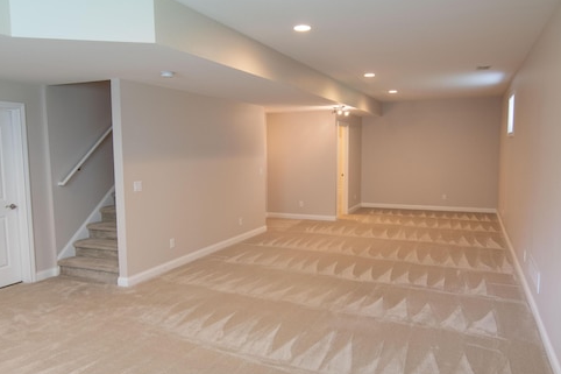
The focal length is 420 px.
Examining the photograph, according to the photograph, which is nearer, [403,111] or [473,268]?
[473,268]

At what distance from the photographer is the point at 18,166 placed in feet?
15.9

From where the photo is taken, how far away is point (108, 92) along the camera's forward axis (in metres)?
5.93

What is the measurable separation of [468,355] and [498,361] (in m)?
0.20

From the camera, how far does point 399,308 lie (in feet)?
12.9

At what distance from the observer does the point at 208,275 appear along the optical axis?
5.04 m

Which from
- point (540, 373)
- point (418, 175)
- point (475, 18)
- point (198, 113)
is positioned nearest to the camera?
point (540, 373)

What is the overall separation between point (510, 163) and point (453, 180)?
3.44 meters

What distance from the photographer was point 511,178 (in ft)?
19.7

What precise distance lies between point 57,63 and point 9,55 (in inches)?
15.4

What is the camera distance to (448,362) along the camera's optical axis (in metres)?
2.92

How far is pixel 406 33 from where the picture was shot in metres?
3.94

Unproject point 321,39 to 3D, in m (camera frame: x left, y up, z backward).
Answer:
(-0.41, 1.47, -4.15)

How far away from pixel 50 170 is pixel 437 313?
15.1 feet

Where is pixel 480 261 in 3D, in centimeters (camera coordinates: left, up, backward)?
(-263, -98, -544)

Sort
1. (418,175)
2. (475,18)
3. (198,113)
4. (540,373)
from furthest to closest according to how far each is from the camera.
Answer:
1. (418,175)
2. (198,113)
3. (475,18)
4. (540,373)

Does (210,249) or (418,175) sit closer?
(210,249)

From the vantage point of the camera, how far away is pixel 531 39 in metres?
4.16

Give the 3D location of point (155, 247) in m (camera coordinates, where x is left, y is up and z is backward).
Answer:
(1.51, -0.73, -5.09)

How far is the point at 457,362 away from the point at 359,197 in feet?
24.9

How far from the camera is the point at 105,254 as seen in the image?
17.1ft

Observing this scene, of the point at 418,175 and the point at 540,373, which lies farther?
the point at 418,175

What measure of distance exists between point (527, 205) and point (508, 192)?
2.49 m
